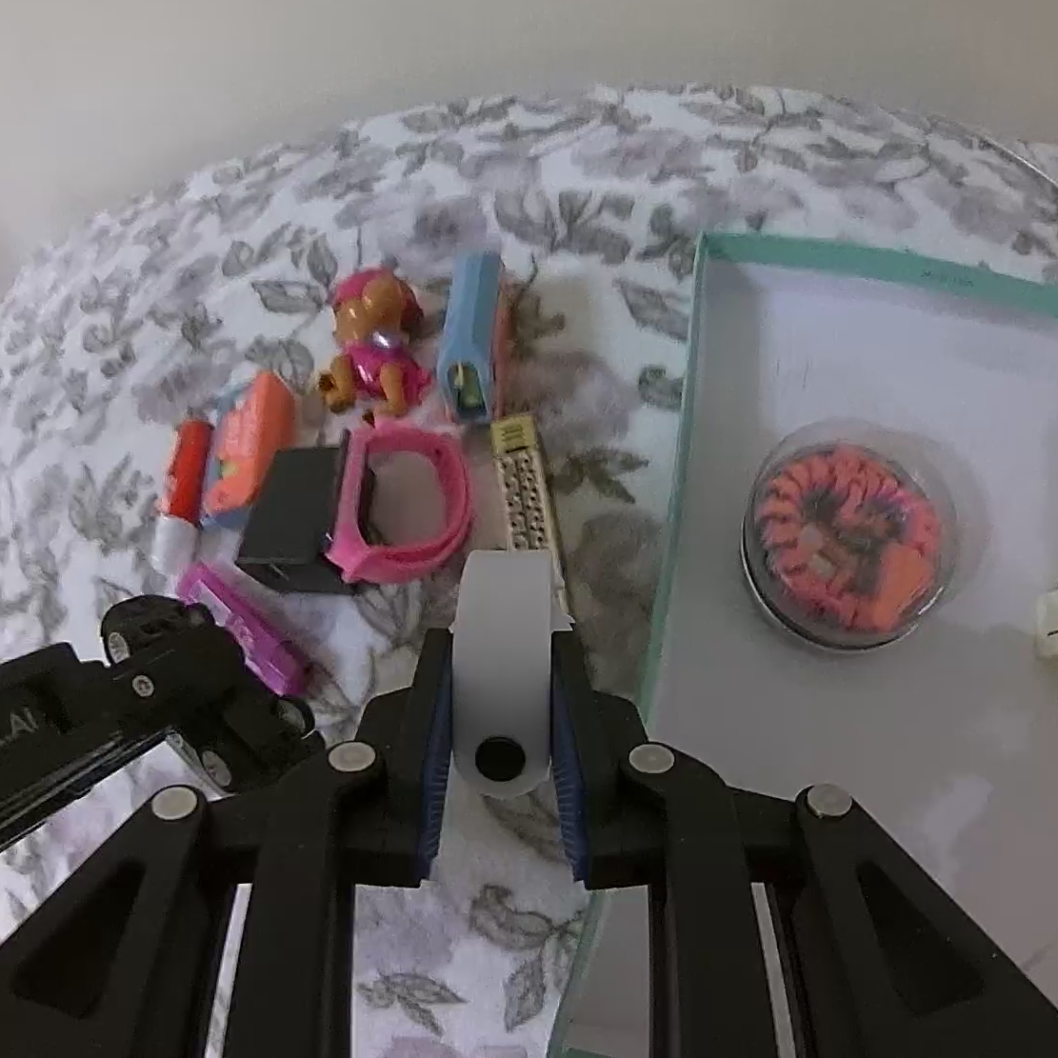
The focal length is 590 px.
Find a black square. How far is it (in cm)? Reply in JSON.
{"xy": [291, 521], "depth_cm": 19.9}
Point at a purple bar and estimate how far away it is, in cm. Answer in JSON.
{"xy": [245, 621], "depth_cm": 20.7}
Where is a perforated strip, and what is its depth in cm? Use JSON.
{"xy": [527, 488], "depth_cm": 19.1}
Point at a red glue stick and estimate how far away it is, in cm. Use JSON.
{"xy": [186, 488], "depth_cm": 23.8}
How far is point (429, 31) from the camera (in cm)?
34.8
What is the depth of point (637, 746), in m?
0.080
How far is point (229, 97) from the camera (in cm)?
42.2
